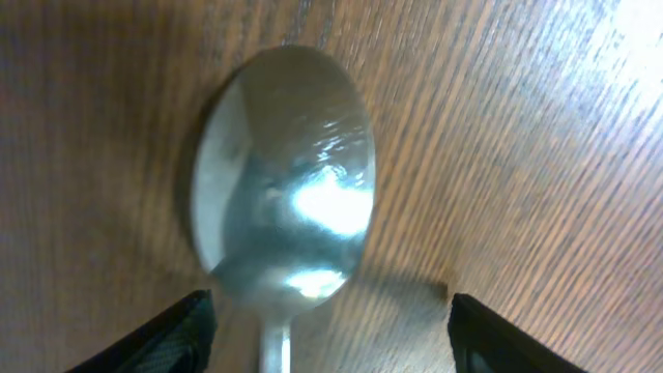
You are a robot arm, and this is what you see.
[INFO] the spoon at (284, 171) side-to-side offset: Left: 1 cm
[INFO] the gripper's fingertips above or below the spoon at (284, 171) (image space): Below
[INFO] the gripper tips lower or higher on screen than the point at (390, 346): Higher
